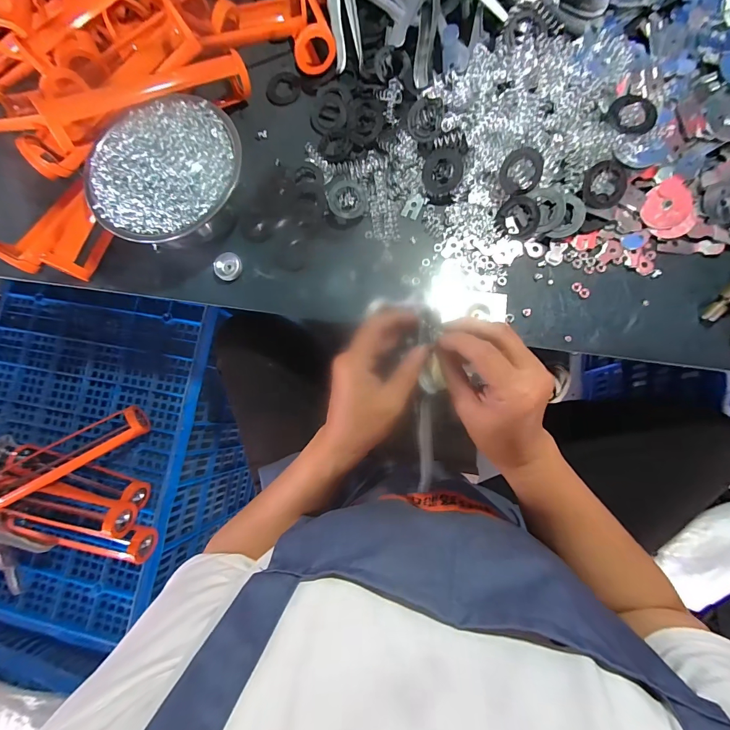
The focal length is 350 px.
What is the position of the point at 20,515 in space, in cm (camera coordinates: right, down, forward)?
(-58.6, 25.6, 58.5)

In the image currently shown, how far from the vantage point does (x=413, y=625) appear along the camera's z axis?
21.4 cm

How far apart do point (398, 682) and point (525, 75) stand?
1.788 feet

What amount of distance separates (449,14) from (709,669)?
0.710 m

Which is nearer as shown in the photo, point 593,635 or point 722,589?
point 593,635

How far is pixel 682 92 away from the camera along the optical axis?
39.8 centimetres

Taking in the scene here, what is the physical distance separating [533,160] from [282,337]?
383 millimetres

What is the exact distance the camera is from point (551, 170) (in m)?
0.412

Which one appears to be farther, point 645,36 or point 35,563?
point 35,563

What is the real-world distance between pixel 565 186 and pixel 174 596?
55.5 centimetres

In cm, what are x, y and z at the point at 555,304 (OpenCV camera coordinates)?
(21.8, -7.0, 41.2)

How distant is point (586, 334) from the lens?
0.405m

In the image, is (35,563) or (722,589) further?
(35,563)

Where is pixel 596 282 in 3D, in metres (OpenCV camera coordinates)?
(0.265, -0.095, 0.413)

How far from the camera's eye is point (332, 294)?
44.2 centimetres

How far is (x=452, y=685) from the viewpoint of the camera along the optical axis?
188 mm

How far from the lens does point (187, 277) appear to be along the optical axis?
451 millimetres

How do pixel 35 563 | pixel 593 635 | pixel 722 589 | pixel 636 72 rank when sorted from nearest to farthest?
pixel 593 635, pixel 636 72, pixel 722 589, pixel 35 563

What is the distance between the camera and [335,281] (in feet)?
1.457

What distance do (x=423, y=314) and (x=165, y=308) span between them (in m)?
0.521

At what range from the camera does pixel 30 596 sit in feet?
1.968

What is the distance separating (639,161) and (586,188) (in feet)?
0.192

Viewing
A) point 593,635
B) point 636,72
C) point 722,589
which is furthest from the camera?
point 722,589
